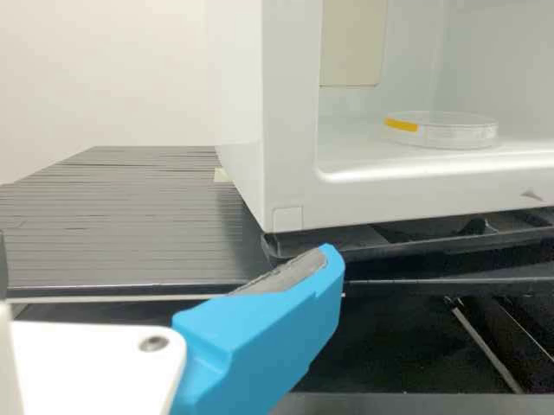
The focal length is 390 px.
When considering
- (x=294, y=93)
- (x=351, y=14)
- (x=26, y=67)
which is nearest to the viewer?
(x=294, y=93)

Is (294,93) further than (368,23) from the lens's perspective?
No

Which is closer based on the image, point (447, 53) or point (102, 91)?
point (447, 53)

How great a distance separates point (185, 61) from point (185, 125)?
5.43 inches

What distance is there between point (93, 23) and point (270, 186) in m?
0.773

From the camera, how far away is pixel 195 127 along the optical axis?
90.1 centimetres

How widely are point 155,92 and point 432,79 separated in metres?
0.598

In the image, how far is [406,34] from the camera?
49.1 centimetres

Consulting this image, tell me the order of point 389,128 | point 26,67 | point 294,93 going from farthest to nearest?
point 26,67, point 389,128, point 294,93

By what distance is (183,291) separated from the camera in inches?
11.19

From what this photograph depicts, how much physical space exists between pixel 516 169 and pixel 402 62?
273 mm

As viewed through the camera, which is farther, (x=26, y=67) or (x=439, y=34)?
(x=26, y=67)

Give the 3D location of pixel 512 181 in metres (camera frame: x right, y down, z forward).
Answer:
(0.171, -0.018, 0.285)

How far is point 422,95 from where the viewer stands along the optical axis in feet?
1.714

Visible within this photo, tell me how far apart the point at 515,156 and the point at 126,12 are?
2.598ft

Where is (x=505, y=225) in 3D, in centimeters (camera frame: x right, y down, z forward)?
(17.5, 1.4, 30.0)

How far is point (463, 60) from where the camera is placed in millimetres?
470

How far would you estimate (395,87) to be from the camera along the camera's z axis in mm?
515

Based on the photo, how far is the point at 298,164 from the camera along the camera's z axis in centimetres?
24.5

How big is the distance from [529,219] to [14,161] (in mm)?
1030

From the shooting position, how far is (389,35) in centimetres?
48.9

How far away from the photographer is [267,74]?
0.220 m

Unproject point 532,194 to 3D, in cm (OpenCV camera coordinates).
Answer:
(19.0, -0.9, 29.1)
